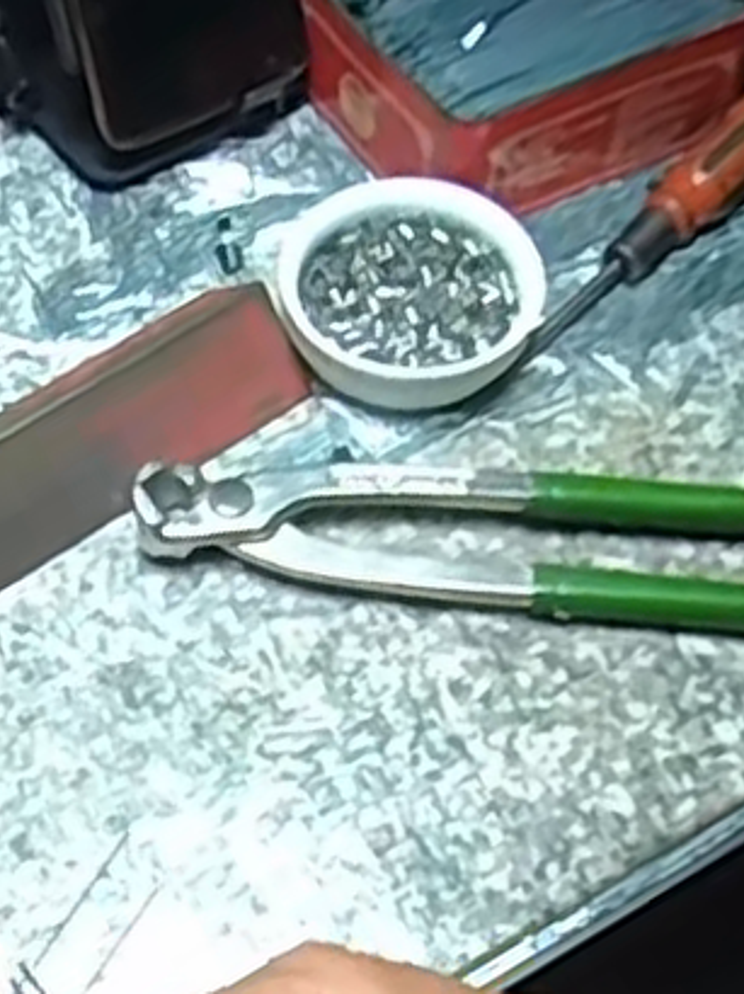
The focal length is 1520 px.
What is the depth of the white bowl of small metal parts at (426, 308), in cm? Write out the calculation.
Endpoints: (271, 291), (547, 291)
True size: about 7.9 cm
Size in pixels = 547 - 271 = 276 px
Distance = focal length * true size / size in pixels = 1520 * 7.9 / 276 = 43.5 cm
